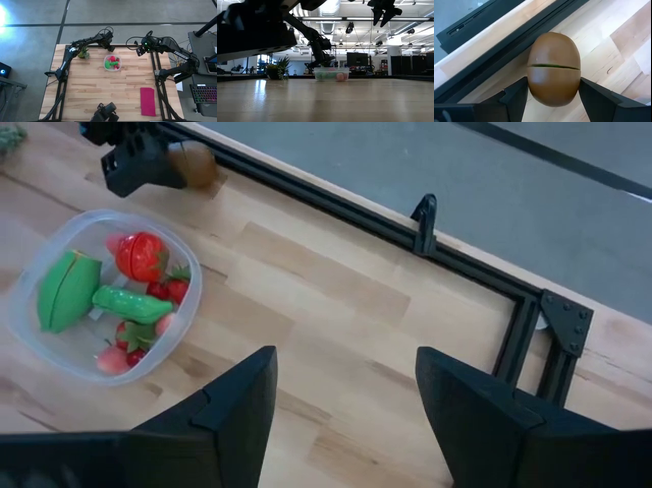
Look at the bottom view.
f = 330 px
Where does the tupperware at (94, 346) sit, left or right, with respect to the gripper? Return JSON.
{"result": "left"}

